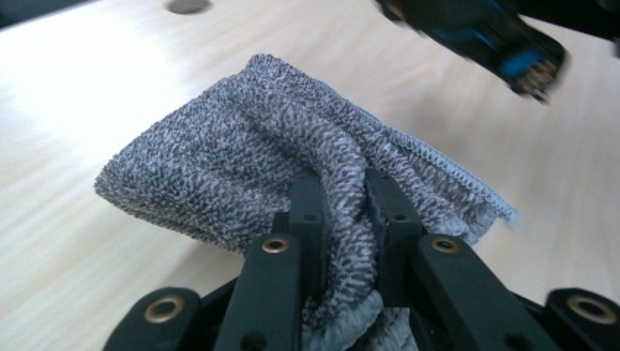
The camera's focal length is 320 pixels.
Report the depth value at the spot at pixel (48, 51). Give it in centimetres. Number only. 29.1
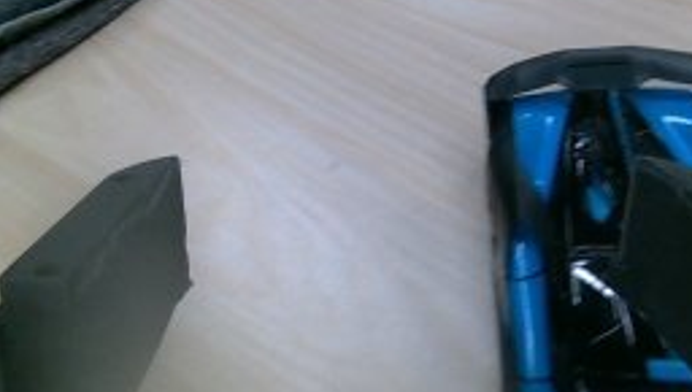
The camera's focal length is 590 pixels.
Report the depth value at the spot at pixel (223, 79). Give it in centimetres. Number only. 22.5
